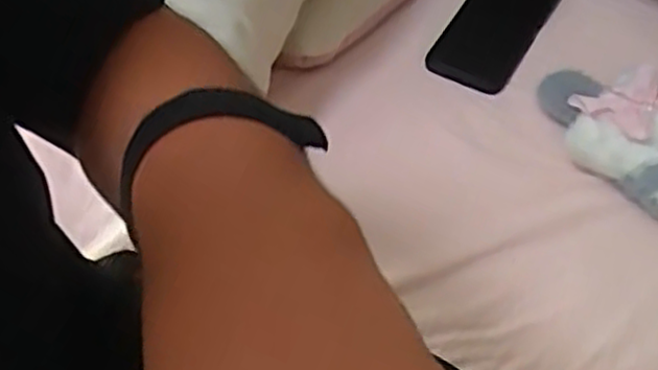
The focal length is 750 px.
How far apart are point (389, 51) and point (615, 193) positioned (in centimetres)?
25.4

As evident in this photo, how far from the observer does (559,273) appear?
569 millimetres

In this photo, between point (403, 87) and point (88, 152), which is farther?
point (403, 87)

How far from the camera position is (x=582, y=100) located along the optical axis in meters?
0.620

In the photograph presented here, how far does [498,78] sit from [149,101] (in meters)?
0.425

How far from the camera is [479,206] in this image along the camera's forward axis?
0.619 meters

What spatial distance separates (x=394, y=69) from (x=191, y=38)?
15.51 inches

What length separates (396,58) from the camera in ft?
2.354

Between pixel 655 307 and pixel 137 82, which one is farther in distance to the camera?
pixel 655 307

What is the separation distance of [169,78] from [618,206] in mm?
399

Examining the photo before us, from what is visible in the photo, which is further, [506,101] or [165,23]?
[506,101]

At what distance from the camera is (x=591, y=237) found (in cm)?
57.4

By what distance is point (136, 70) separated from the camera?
344mm

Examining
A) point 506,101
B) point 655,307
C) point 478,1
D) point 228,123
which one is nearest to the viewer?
point 228,123

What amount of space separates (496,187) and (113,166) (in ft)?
1.198

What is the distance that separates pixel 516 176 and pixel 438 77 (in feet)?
0.444

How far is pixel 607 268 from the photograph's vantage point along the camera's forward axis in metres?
0.559

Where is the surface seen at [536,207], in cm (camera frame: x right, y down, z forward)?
(17.1, 1.8, 60.2)

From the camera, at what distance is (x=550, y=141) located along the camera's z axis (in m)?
0.646

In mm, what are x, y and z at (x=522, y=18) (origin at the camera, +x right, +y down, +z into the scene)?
(193, -166, 733)

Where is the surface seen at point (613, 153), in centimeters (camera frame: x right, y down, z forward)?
(23.6, -2.7, 59.7)

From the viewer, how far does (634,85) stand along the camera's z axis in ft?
1.943

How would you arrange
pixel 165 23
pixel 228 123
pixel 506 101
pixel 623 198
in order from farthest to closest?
pixel 506 101
pixel 623 198
pixel 165 23
pixel 228 123
